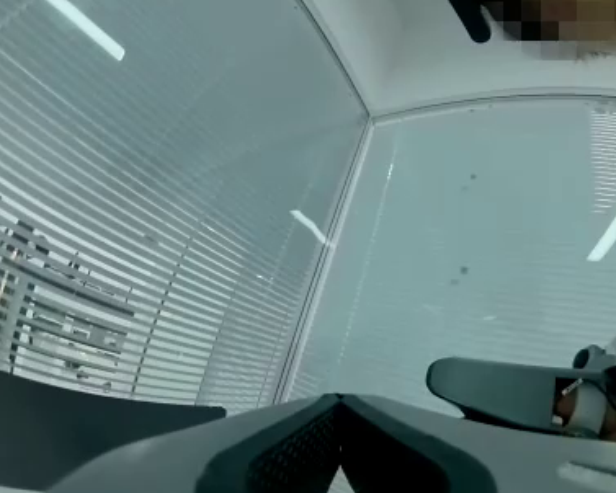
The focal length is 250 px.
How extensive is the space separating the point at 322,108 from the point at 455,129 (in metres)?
0.510

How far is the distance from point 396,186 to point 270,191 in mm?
459

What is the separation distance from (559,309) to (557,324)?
0.037 metres

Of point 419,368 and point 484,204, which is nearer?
point 419,368

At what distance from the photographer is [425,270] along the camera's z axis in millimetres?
648

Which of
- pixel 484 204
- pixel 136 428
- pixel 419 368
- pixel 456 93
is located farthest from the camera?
pixel 456 93

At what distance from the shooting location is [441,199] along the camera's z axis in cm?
72.0

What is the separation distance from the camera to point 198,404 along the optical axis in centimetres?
49.9

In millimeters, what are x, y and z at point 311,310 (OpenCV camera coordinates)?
(8, 211, 787)

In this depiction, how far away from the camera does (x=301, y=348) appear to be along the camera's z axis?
0.748 metres

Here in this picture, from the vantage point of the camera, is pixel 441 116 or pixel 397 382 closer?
pixel 397 382

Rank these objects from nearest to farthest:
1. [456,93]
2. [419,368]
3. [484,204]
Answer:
1. [419,368]
2. [484,204]
3. [456,93]

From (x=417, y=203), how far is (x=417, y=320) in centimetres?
39.5

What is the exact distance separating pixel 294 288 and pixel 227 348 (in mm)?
271

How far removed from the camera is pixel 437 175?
2.542 ft

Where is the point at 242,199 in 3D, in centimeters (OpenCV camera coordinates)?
(-16.3, -11.7, 61.7)

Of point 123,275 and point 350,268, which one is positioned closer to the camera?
point 123,275

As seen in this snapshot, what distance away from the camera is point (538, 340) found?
0.395 metres

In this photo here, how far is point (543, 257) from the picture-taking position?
1.527 ft

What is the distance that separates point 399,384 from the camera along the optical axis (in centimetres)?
54.0

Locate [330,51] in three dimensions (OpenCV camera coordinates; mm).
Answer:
(69, -773, 854)

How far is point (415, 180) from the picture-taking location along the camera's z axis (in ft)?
2.680

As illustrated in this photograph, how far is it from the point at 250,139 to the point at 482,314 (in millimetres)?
739
